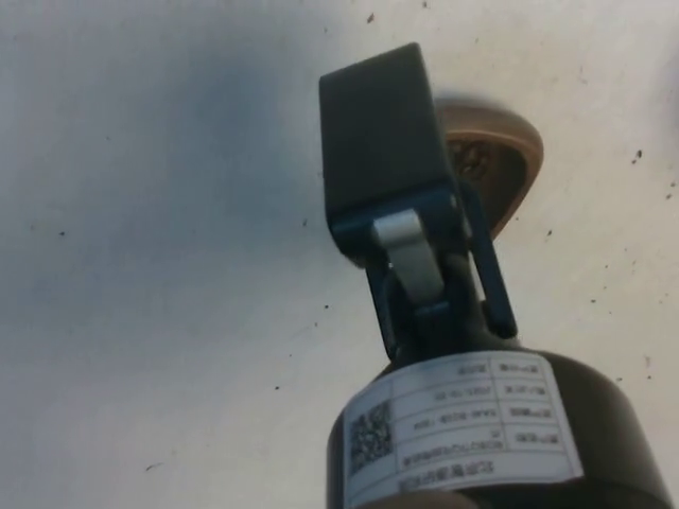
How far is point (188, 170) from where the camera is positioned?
0.953ft

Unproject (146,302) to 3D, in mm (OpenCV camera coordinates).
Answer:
(-105, 20, 348)

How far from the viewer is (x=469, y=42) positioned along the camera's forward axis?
0.26 m

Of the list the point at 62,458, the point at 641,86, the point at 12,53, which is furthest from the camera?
the point at 62,458

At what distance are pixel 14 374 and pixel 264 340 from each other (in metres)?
0.15

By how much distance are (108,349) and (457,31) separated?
0.26 m

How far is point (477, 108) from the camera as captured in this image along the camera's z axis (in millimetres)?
267

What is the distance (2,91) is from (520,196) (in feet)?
0.72

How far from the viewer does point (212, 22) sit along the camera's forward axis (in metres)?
0.25

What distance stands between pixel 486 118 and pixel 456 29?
1.43 inches

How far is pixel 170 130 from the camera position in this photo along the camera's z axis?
27.6 centimetres

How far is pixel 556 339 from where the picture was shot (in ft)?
1.30

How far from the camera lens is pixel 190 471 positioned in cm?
47.3

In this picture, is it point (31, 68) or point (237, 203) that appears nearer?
point (31, 68)

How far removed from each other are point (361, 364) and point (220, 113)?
0.19 metres

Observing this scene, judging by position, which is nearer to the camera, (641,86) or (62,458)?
(641,86)

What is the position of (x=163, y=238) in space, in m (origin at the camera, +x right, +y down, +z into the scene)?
(-0.087, -0.014, 0.317)

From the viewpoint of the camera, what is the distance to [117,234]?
1.029ft

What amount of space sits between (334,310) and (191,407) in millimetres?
126

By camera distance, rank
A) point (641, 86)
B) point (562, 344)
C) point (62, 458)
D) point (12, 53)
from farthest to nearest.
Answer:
point (62, 458) > point (562, 344) > point (641, 86) > point (12, 53)

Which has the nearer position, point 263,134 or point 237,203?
point 263,134

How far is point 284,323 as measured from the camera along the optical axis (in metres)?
0.37

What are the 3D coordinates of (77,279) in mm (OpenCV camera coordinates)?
(-135, 7, 332)
